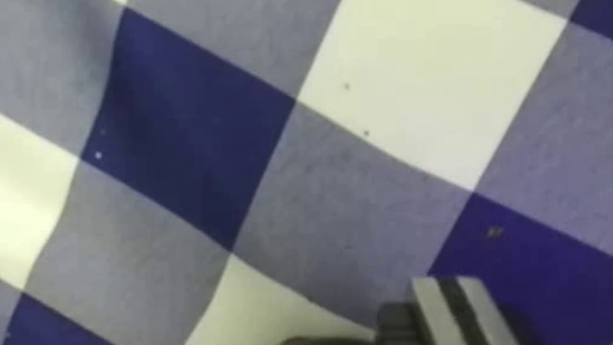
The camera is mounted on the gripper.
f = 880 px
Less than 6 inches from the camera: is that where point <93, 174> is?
No
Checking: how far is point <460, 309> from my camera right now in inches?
6.1
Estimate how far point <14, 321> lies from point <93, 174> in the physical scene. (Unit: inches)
2.0
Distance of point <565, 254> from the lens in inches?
7.8
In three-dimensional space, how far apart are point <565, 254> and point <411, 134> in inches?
1.7
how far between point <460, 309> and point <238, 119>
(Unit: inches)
3.0
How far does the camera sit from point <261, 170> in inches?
8.2
